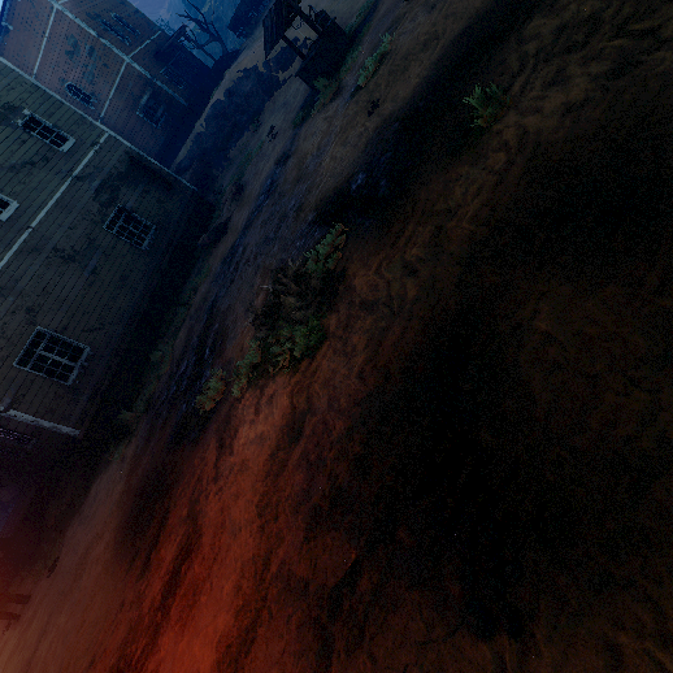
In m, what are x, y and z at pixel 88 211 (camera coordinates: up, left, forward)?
(4.62, 9.09, 15.60)

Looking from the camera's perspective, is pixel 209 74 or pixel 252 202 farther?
pixel 209 74

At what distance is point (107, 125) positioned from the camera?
29.0 metres

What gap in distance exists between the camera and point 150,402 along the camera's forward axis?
467 inches

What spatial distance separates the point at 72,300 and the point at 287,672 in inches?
548

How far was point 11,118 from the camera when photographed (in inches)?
594

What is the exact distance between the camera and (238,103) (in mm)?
22102

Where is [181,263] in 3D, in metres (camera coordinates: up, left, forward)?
(3.04, 6.41, 17.45)

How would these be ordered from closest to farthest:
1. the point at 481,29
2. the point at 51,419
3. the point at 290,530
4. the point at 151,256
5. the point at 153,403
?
the point at 290,530 < the point at 481,29 < the point at 153,403 < the point at 51,419 < the point at 151,256

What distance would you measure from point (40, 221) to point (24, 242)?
3.43 ft

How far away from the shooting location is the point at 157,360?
12838mm

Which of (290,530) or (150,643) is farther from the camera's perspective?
(150,643)

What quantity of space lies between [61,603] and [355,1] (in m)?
21.1

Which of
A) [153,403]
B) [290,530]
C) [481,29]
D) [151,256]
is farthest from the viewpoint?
[151,256]

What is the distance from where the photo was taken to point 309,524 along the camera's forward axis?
13.3 feet

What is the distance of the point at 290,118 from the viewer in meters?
15.2

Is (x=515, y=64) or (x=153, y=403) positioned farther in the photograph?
(x=153, y=403)

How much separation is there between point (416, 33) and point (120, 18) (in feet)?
98.1

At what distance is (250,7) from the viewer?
29.1 m

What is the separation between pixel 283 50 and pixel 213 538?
21.9 meters

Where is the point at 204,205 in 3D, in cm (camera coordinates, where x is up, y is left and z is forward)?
(608, 612, 1957)

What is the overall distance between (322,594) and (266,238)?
828cm

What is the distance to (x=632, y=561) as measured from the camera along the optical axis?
6.57 ft
